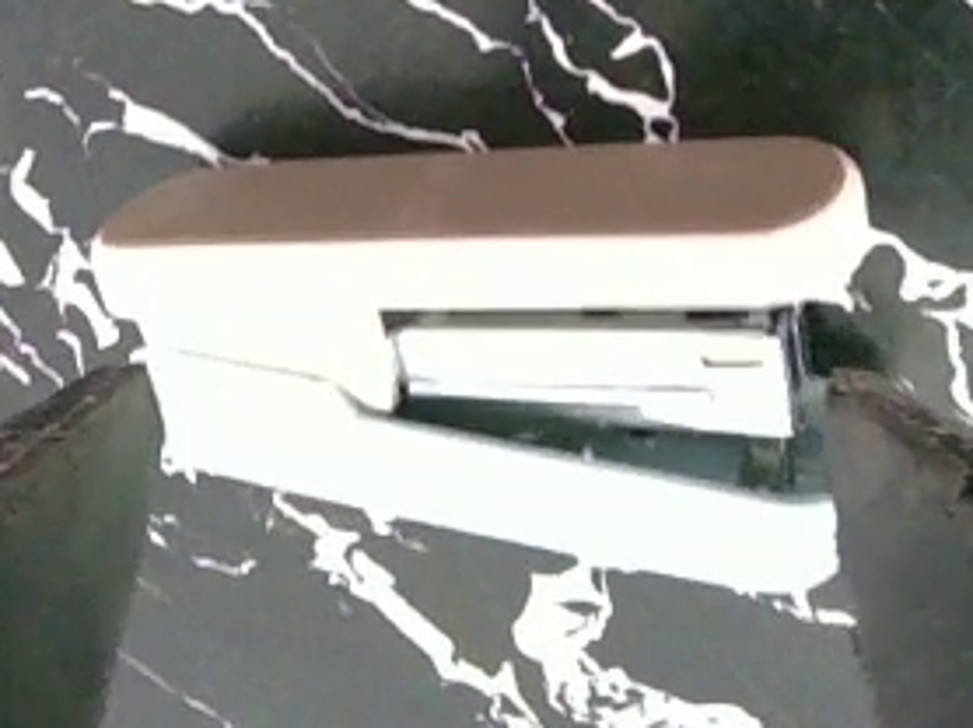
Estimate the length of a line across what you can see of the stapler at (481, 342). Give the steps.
Actual size ~ 5.1 cm
Edges: (481, 155), (481, 533)
Size in the image = 533 - 155 = 378 px
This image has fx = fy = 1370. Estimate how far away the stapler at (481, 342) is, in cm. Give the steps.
Depth = focal length * actual size / size in the image = 1370 * 5.1 / 378 = 18.5 cm
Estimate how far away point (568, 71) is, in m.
0.180
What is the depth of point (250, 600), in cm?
25.1
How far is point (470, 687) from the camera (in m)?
0.241
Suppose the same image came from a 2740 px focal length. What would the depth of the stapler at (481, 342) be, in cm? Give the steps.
Depth = focal length * actual size / size in the image = 2740 * 5.1 / 378 = 37.0 cm
